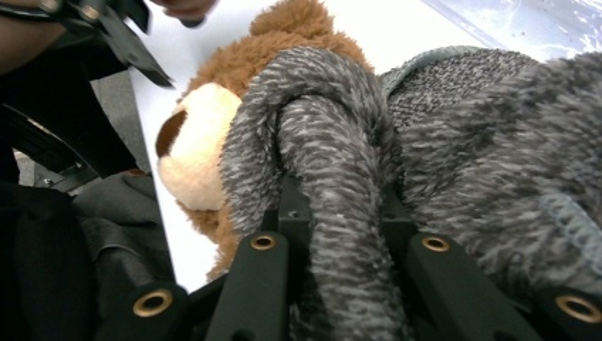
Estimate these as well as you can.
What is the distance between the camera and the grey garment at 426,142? About 10 cm
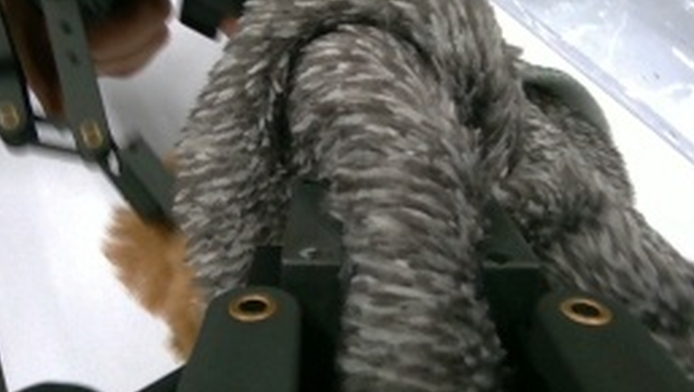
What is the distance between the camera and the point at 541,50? About 32 cm
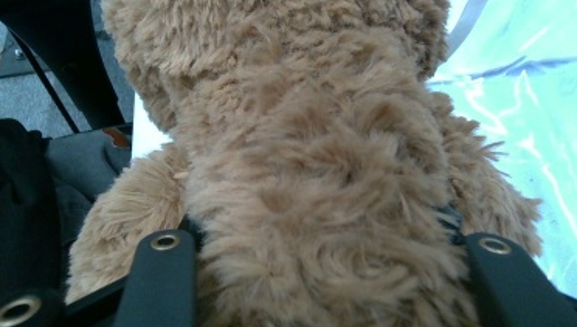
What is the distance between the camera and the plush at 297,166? About 7 cm
